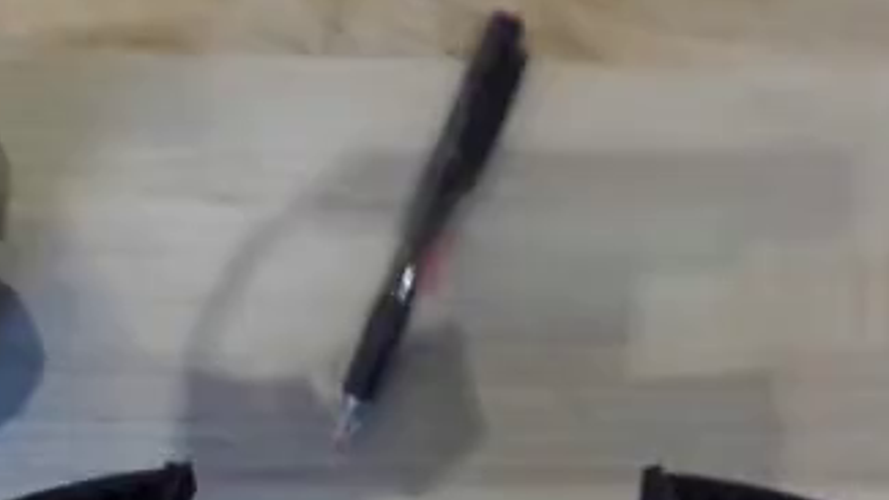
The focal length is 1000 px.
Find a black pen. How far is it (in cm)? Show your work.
Position in the image: (499, 58)
Endpoints: (338, 441), (518, 19)
Size in pixels = √((518 - 338)² + (441 - 19)²) = 459 px
Real size ≈ 14.2 cm
Depth = focal length × real size / size in pixels = 1000 × 14.2 / 459 = 30.9 cm
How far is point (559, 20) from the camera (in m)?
0.312
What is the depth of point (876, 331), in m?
0.327
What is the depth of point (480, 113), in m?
0.306
